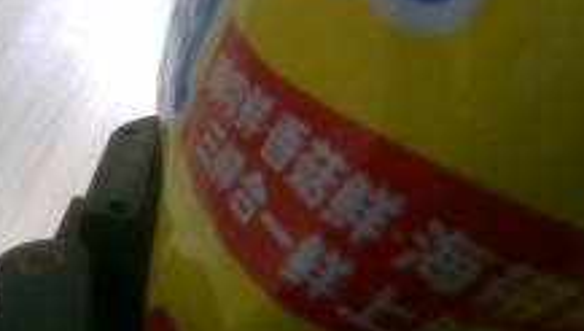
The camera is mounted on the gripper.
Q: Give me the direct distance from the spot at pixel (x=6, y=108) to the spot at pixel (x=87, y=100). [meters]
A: Just about 0.059 m.
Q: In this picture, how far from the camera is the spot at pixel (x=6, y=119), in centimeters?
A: 23.6 cm.
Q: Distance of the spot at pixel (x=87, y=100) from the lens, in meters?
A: 0.287 m, roughly.
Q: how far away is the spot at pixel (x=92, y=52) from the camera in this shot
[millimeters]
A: Maybe 266 mm.
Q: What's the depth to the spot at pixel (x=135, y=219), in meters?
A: 0.086 m, roughly.
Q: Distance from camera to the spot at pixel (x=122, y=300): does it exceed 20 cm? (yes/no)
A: no
